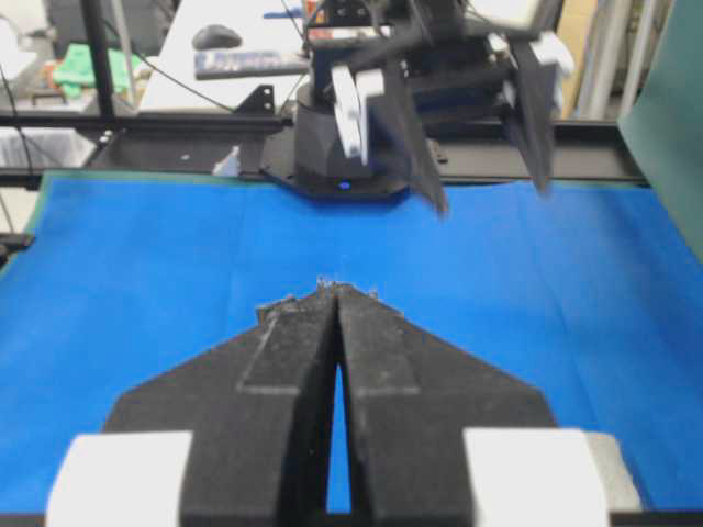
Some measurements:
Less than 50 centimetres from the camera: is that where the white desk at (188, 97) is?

No

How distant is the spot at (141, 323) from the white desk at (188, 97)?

~56.2 centimetres

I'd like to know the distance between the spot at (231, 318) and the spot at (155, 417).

Straight line: 52.4 centimetres.

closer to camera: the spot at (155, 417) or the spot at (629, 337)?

The spot at (155, 417) is nearer the lens.

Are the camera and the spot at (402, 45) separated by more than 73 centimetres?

No

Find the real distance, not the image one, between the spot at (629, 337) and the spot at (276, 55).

82.4 centimetres

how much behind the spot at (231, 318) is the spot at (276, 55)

The gap is 61.1 centimetres.

